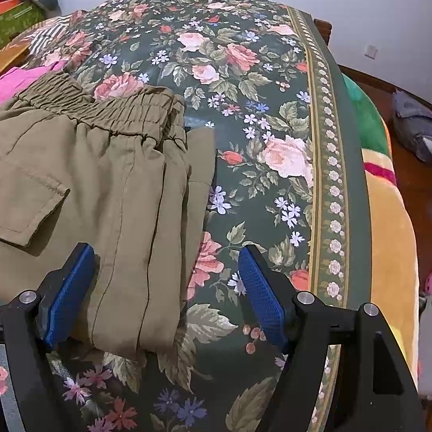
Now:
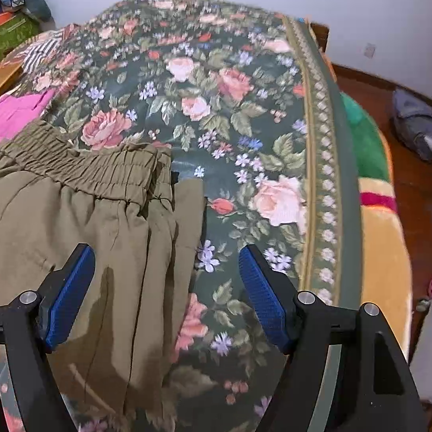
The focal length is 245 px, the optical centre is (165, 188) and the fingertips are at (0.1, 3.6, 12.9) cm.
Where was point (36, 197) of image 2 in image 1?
[51, 130]
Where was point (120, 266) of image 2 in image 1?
[136, 193]
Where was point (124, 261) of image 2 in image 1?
[139, 188]
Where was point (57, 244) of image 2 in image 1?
[72, 171]
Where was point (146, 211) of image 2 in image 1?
[161, 148]
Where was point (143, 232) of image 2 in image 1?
[158, 164]
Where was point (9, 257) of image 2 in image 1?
[20, 182]
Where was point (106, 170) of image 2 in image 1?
[123, 110]
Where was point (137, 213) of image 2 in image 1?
[153, 146]
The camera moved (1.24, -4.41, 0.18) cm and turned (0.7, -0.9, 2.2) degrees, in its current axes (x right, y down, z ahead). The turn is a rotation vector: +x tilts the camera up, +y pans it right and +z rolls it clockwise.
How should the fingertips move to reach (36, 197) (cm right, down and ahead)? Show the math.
In image 1: (51, 130)
Lens distortion: too large to triangulate
Depth by eye ≈ 17.1 cm
Right of the camera ≈ -10.0 cm
Down from the camera ≈ 0.7 cm
Offset = (right, down, depth) − fingertips = (-10.0, 0.7, 17.1) − (0.1, 3.6, 12.9) = (-10.1, -2.9, 4.2) cm
If I closed now, would that point be between the fingertips? no
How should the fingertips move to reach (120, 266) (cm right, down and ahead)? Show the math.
In image 1: (136, 193)
Lens distortion: small
Corrected for the turn = (136, 193) rotated by (-0.7, 0.9, -2.2) degrees = (140, 197)
Disparity in y = 197 − 266 = -69 px
Pixels from centre = 197 − 188 = 9 px
Depth = (focal length × move down − pixels from centre × move ahead) ÷ disparity = (245 × (-4.41) − 9 × 0.18) ÷ (-69) = (-1080.45 − 1.62) ÷ (-69) = -1082.07 ÷ (-69) = 15.7 cm
Right of the camera ≈ -3.0 cm
Down from the camera ≈ 5.3 cm
Offset = (right, down, depth) − fingertips = (-3.0, 5.3, 15.7) − (0.1, 3.6, 12.9) = (-3.1, 1.7, 2.8) cm
If I closed now, would that point be between the fingertips? no
